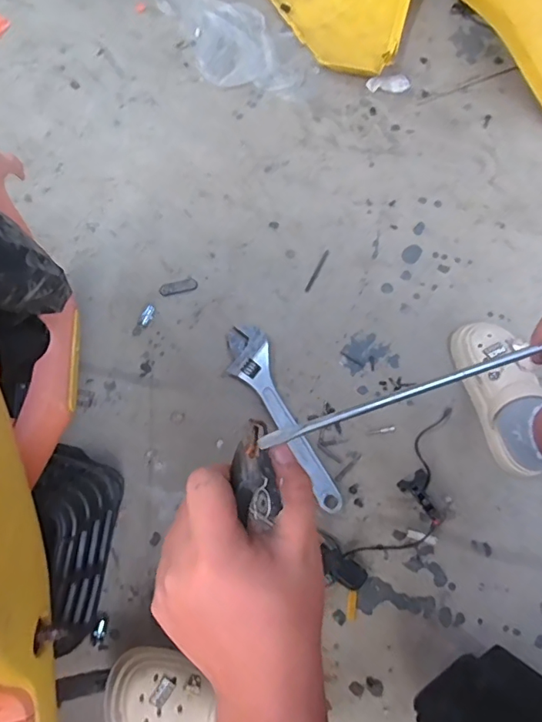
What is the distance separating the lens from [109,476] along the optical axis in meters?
0.753

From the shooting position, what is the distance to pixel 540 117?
988 millimetres

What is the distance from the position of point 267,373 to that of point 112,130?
610mm

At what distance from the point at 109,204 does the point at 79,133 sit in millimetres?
183

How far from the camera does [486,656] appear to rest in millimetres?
687

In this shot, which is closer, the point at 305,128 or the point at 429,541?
the point at 429,541

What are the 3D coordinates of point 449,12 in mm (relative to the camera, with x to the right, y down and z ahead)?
(389, -758, 1070)

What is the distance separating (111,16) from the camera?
1.086 meters

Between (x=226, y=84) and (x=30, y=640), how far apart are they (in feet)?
3.375

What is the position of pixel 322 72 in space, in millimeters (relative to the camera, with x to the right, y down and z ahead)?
(107, -602, 1027)

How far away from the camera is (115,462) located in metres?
0.832

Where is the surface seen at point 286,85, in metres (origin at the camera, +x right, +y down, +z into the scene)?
(0.033, -0.575, 1.027)

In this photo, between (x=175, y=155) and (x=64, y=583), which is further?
(x=175, y=155)

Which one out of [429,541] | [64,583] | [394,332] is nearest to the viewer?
[64,583]

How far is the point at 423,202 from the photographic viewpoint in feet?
3.155

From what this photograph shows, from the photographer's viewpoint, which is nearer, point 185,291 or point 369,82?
point 185,291

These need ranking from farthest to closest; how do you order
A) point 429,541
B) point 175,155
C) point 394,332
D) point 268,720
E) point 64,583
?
point 175,155, point 394,332, point 429,541, point 64,583, point 268,720

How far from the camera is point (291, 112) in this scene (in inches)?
39.98

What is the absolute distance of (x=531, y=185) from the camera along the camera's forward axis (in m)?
0.967

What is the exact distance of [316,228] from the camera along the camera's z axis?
3.110 feet

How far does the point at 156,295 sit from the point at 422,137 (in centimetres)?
62.5

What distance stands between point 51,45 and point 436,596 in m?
1.311

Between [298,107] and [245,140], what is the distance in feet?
0.443
